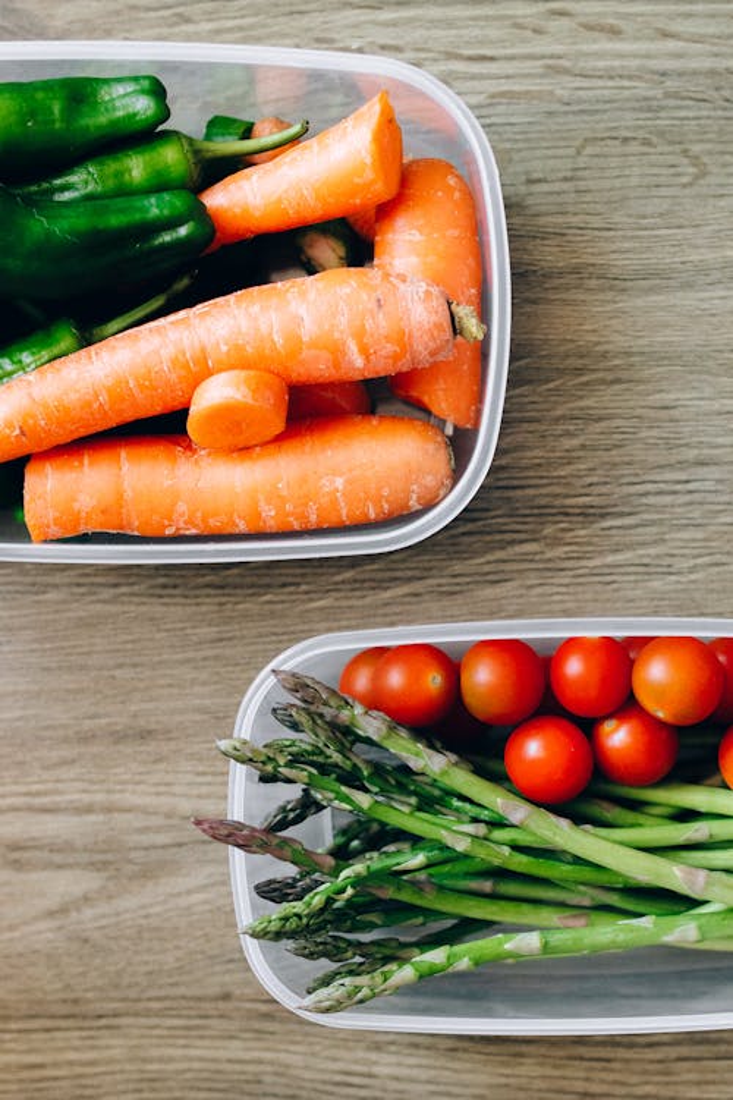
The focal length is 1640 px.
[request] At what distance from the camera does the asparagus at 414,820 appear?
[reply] 503 mm
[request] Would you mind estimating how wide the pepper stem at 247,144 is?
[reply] 6 mm
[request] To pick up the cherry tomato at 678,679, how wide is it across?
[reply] 28 mm
